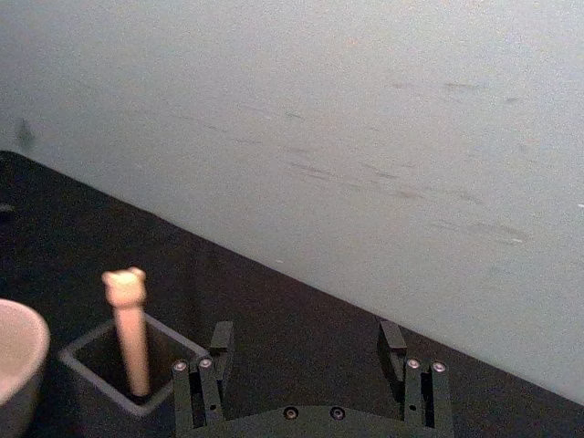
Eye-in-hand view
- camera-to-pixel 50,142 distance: 28.1 inches.
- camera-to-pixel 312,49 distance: 16.1 inches.
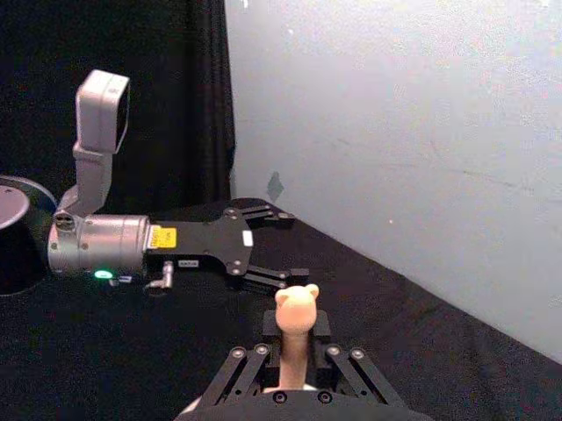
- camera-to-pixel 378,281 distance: 20.4 inches.
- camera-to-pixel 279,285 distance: 12.2 inches.
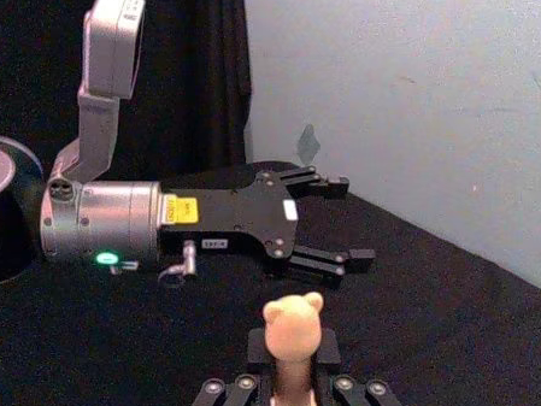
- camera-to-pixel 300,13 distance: 29.8 inches.
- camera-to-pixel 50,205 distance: 11.9 inches.
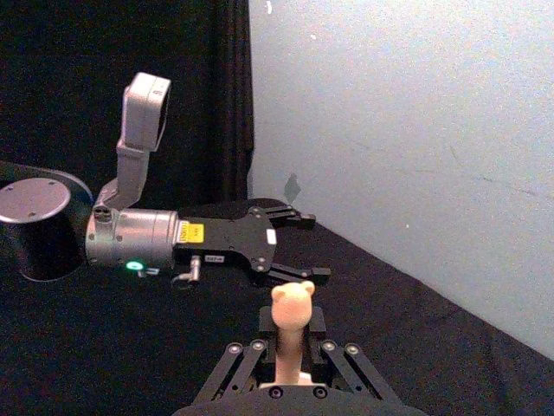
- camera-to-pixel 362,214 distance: 24.7 inches.
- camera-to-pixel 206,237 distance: 13.0 inches.
